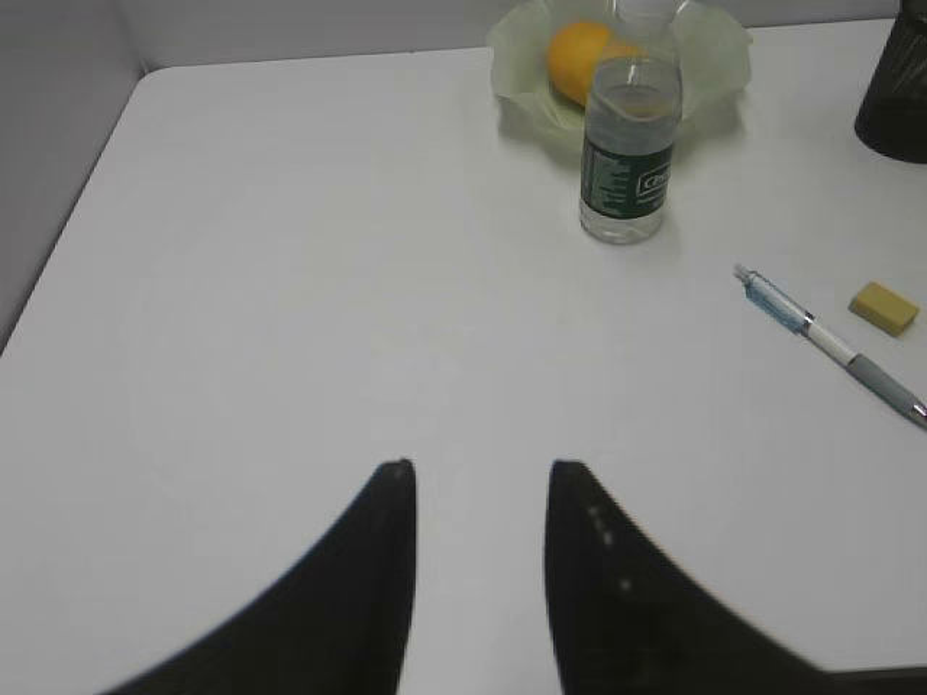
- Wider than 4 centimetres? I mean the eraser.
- no
